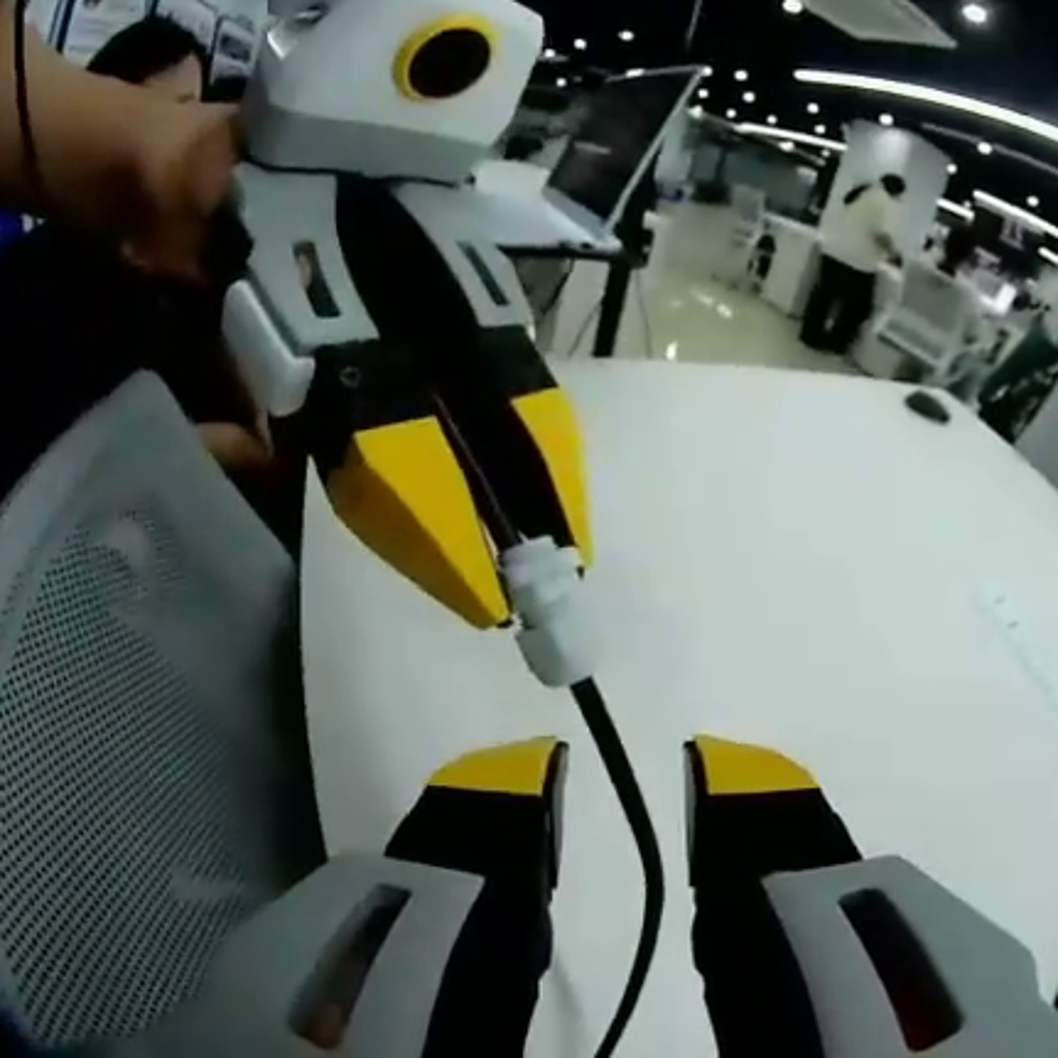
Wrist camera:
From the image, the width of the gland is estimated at 16 mm.
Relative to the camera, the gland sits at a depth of 112 mm.
